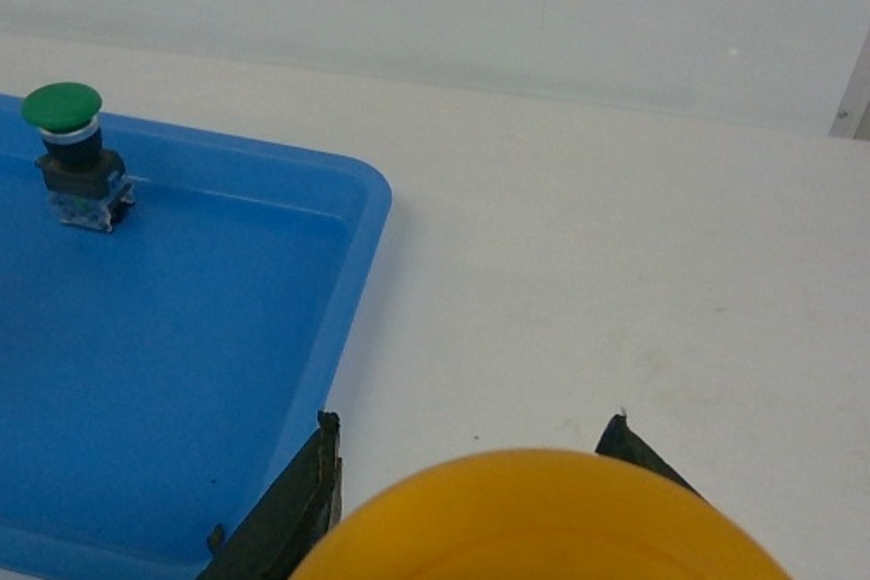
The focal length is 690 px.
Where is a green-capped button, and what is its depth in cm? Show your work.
Location: (61, 106)
Opposite edges: (21, 107), (100, 107)
Size in pixels = 100 - 21 = 79 px
Real size ~ 3.8 cm
Depth = focal length * real size / size in pixels = 690 * 3.8 / 79 = 33.2 cm
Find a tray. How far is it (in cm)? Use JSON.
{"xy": [73, 399], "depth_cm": 31.4}
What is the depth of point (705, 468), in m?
0.319
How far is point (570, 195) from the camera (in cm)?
45.3
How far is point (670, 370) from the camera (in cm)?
35.8
